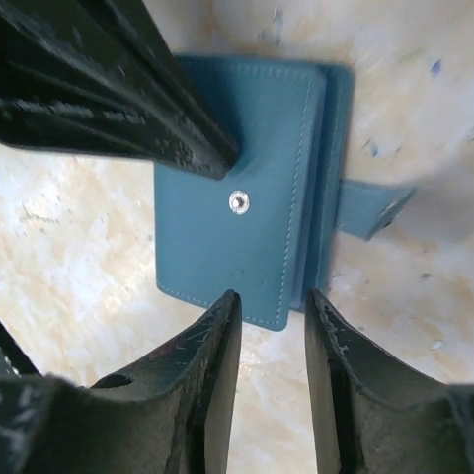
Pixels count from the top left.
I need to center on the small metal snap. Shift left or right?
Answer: left
